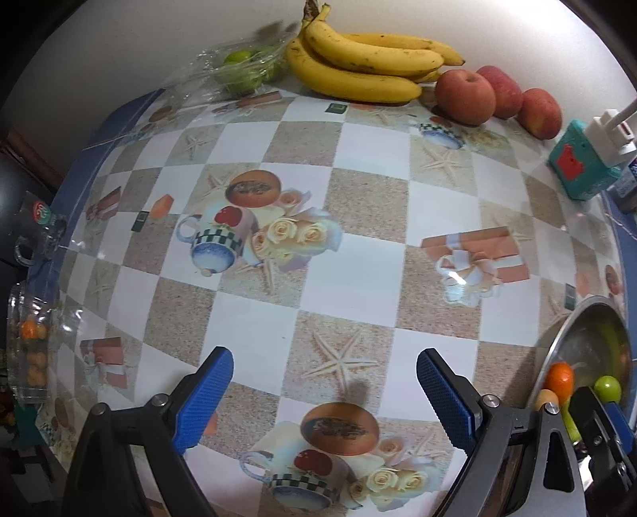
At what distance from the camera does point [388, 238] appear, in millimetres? 176
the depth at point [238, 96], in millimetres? 250
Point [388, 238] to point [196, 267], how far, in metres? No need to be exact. 0.16
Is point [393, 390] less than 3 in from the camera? No.
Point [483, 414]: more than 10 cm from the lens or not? No.
